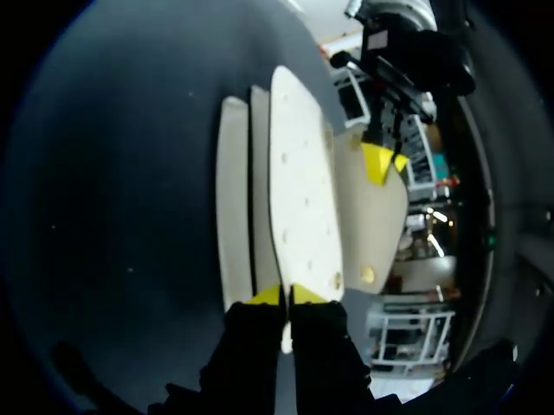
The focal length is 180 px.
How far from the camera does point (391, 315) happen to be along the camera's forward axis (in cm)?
241.9

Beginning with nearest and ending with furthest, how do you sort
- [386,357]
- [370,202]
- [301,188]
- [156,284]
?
[156,284] → [301,188] → [370,202] → [386,357]

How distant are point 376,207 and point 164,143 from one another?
0.186 metres

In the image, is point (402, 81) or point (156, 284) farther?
point (402, 81)

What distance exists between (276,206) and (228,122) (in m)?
0.093

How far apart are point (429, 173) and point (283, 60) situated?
8.648 ft

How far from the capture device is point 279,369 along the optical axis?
15.0 cm

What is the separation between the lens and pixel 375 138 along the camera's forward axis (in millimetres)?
140

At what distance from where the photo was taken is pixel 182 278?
9.7 centimetres

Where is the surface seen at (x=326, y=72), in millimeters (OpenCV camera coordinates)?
(138, -477, 467)

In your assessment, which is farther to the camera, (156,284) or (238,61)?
(238,61)

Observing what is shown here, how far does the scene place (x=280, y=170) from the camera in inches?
4.55

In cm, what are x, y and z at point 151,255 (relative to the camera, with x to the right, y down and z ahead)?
(-7.7, 2.3, 8.4)

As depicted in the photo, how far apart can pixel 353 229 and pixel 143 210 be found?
0.185 metres

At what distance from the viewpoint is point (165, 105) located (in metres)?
0.093

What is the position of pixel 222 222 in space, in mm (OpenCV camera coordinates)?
(-46, 6, 129)

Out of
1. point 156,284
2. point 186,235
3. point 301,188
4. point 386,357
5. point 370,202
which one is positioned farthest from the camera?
point 386,357

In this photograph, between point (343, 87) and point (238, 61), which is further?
point (343, 87)

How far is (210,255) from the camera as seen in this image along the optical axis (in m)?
0.118

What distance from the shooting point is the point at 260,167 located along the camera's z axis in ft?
0.531

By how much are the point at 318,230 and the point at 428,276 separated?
174.77 inches

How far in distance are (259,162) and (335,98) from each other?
1.487 feet

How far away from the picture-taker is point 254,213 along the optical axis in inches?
5.96
